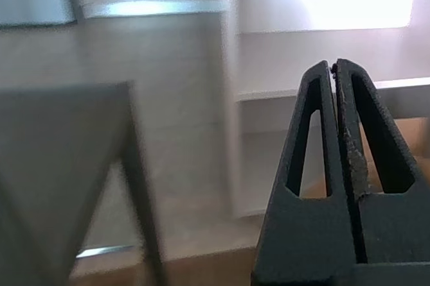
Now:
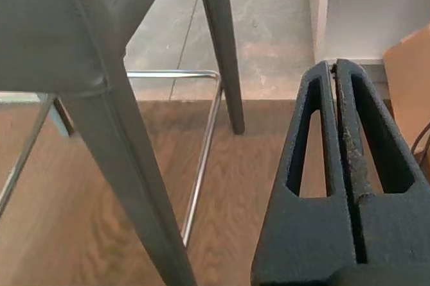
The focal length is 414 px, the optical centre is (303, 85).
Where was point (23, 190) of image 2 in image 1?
out of view
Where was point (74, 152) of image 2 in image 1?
out of view
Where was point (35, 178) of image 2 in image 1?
out of view
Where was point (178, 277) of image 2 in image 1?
out of view
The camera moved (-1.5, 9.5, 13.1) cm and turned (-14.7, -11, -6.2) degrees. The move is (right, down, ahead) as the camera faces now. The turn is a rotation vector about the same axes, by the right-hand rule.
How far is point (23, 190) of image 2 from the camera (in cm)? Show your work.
In image 1: out of view, so can't triangulate
Depth by eye: about 82.9 cm
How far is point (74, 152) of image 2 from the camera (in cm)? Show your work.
In image 1: out of view, so can't triangulate
Depth by eye: about 89.8 cm
